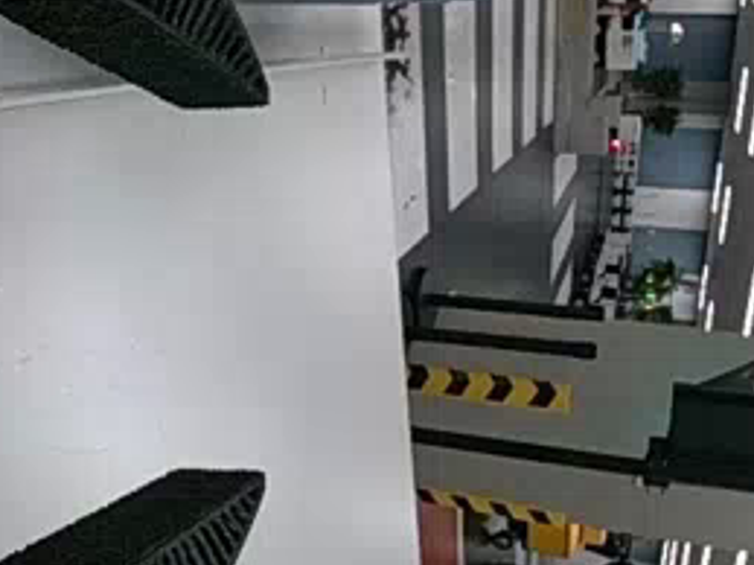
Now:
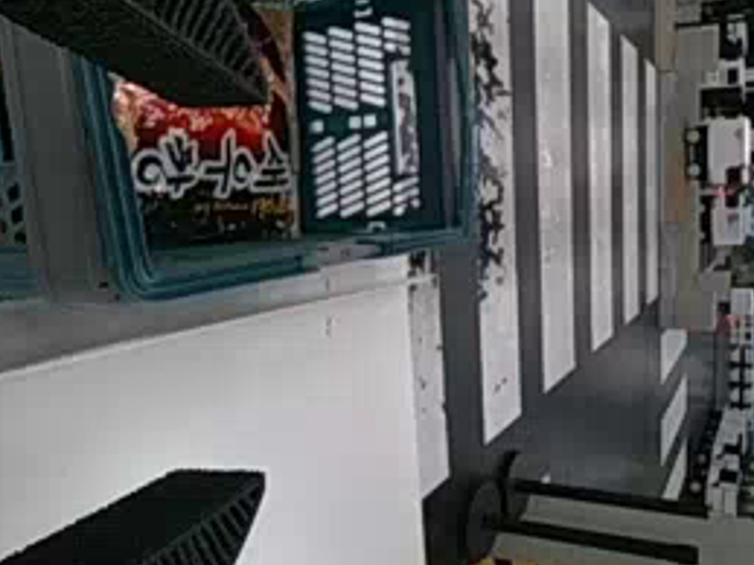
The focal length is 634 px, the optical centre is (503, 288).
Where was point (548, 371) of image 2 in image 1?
[453, 189]
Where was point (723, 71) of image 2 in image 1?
out of view
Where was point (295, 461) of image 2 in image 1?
[306, 227]
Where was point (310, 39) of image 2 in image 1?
out of view
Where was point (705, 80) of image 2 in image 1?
out of view
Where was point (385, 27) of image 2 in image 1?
out of view
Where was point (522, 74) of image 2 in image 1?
out of view
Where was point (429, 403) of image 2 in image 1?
hidden
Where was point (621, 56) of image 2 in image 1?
out of view
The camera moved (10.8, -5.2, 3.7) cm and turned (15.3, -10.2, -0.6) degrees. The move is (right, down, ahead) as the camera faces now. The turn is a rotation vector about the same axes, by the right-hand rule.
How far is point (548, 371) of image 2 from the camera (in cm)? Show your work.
Match in image 1: (453, 189)
Lens distortion: small
Without the rotation = (453, 189) rotated by (-15.3, 10.2, 0.6) degrees = (567, 360)
Parallax in x = 567 - 548 = 19 px
Pixels from centre = 567 - 503 = 64 px
Depth = (focal length · move right - pixels from centre · move ahead) / parallax = (634 · 10.8 - 64 · 3.7) / 19 = (6847.2 - 236.8) / 19 = 6610.4 / 19 = 347.9 cm
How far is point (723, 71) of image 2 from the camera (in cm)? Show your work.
Match in image 1: out of view, so can't triangulate
Depth by eye ≈ 839.4 cm
